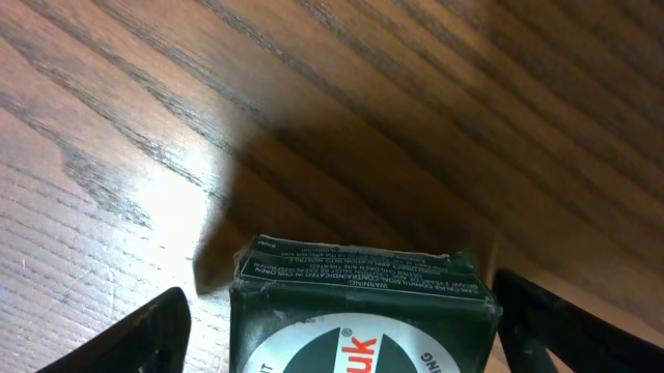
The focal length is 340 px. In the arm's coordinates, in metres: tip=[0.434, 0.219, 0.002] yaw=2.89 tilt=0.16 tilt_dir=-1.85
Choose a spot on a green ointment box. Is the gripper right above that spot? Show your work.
Green ointment box: pixel (344, 309)
Spot straight below the gripper: (328, 308)
Gap right in the image ≈ 0.004 m
Gap up in the image ≈ 0.014 m
Image right, in the arm's axes = (cos(yaw), sin(yaw)) = (cos(2.89), sin(2.89)) = (-0.969, 0.249)
Image up, in the arm's axes = (-sin(yaw), cos(yaw)) = (-0.249, -0.969)
Move = gap right * image right + gap up * image up = 0.004 * (-0.969, 0.249) + 0.014 * (-0.249, -0.969) = (-0.007, -0.013) m
Target = tip + move = (0.434, 0.219) + (-0.007, -0.013) = (0.427, 0.206) m
Distance to move = sqrt((-0.007)^2 + (-0.013)^2) = 0.015 m
Lined up (within 0.02 m)? 0.015 < 0.02, so yes
